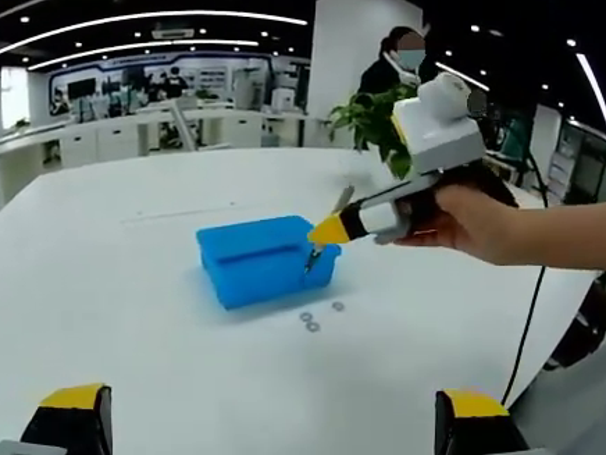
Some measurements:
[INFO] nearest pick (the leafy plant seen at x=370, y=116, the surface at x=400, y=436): surface at x=400, y=436
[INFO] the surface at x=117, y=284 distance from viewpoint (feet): 1.1
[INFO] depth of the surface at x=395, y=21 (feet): 8.1
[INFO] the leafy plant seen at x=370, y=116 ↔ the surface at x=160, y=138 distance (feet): 13.8
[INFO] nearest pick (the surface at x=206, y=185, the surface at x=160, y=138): surface at x=206, y=185
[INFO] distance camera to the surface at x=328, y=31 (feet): 9.5
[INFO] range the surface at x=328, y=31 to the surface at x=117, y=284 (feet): 11.6
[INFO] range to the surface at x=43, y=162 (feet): 8.8
